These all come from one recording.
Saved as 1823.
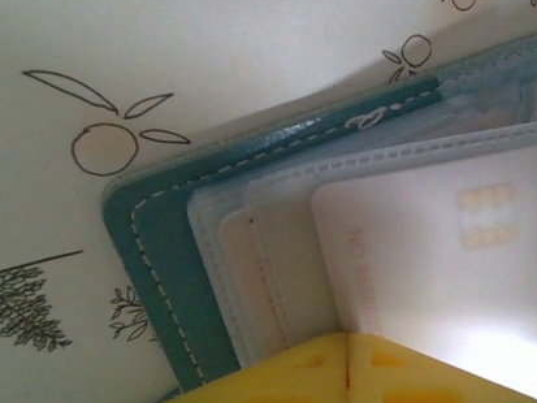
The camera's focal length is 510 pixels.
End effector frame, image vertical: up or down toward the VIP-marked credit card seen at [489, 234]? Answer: up
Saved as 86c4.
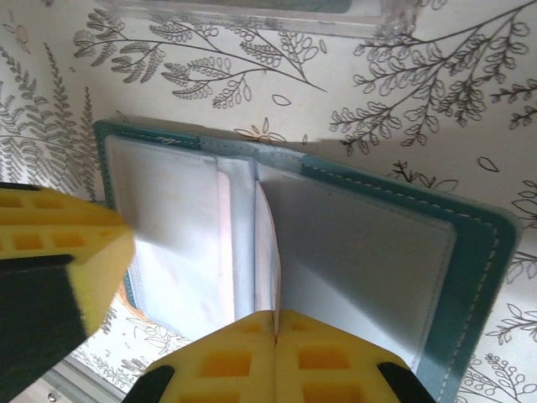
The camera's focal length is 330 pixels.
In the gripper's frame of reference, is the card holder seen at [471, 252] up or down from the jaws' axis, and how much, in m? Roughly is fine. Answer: up 0.02
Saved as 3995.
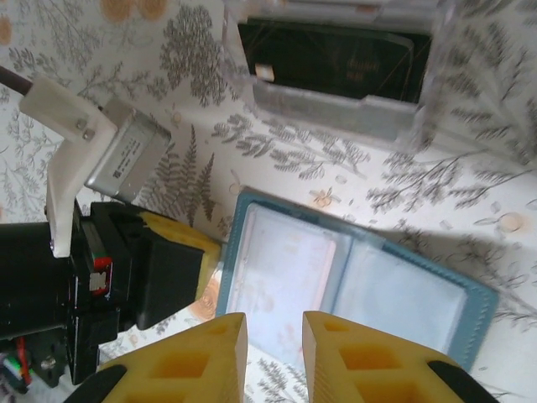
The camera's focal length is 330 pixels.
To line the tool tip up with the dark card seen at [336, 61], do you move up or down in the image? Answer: up
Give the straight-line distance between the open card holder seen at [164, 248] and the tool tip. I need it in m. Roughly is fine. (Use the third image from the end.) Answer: 0.04
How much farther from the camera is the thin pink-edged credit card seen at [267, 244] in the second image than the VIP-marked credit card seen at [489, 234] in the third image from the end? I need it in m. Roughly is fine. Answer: 0.04
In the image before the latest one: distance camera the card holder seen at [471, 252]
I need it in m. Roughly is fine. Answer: 0.09
